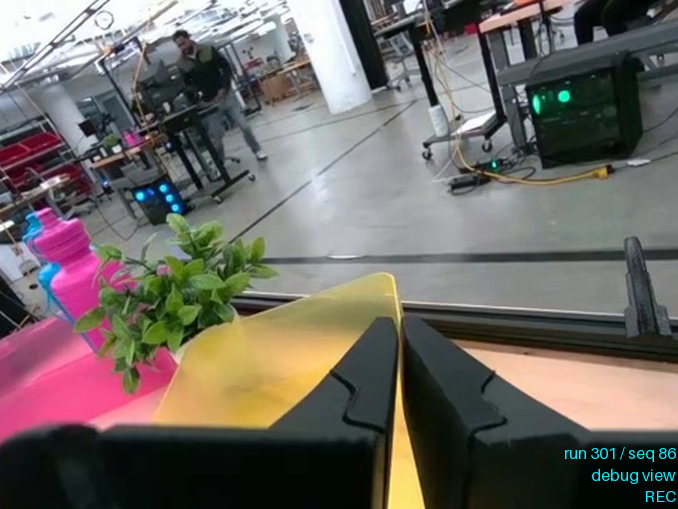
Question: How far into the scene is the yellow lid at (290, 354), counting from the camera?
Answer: 1.3 ft

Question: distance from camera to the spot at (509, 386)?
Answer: 0.2 ft

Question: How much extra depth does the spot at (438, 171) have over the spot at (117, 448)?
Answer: 11.2 ft

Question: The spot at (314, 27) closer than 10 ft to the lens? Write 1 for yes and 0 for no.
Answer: 0

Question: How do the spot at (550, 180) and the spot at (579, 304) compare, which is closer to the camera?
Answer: the spot at (579, 304)

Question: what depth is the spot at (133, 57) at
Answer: 17.7 ft

